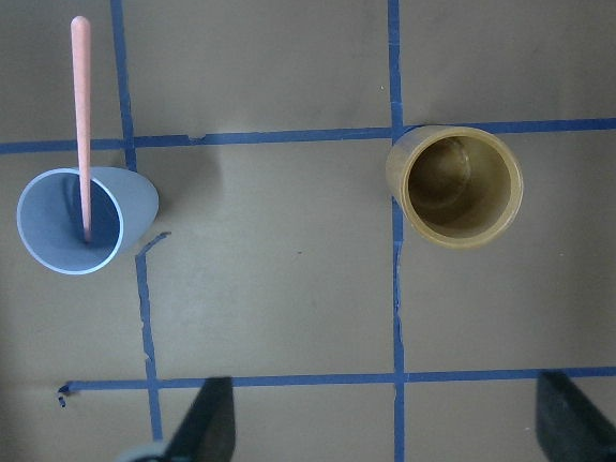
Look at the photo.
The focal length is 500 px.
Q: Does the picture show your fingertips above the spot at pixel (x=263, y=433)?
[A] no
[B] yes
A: B
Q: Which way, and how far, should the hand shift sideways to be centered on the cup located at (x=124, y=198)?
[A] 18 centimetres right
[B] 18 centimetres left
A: B
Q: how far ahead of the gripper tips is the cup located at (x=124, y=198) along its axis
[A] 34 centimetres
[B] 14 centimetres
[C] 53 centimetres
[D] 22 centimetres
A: D
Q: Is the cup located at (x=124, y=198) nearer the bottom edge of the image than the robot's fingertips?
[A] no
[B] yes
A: A
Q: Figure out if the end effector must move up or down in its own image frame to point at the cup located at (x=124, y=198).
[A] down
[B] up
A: B
